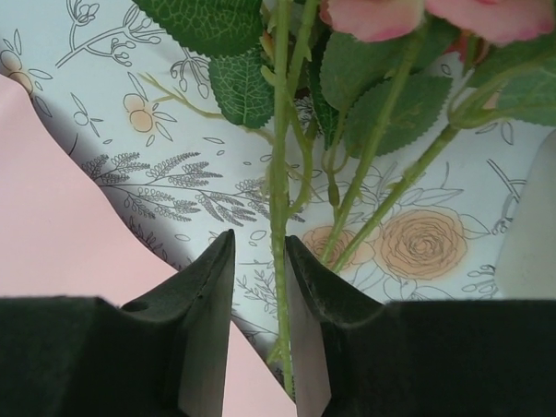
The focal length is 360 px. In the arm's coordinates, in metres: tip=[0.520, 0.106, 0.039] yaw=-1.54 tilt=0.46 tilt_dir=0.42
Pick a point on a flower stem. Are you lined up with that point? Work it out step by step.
Flower stem: at (282, 159)
Going straight down, the gripper lands at: (266, 218)
Gap right in the image ~ 0.007 m
Gap up in the image ~ 0.033 m
Image right, in the arm's axes = (cos(yaw), sin(yaw)) = (cos(-1.54), sin(-1.54)) = (0.031, -1.000)
Image up, in the arm's axes = (-sin(yaw), cos(yaw)) = (1.000, 0.031)
Move = gap right * image right + gap up * image up = 0.007 * (0.031, -1.000) + 0.033 * (1.000, 0.031) = (0.033, -0.006) m
Target = tip + move = (0.520, 0.106) + (0.033, -0.006) = (0.553, 0.100) m
Length of the move = sqrt(0.033**2 + (-0.006)**2) = 0.034 m
Lined up (within 0.02 m)? 0.034 >= 0.02, so no
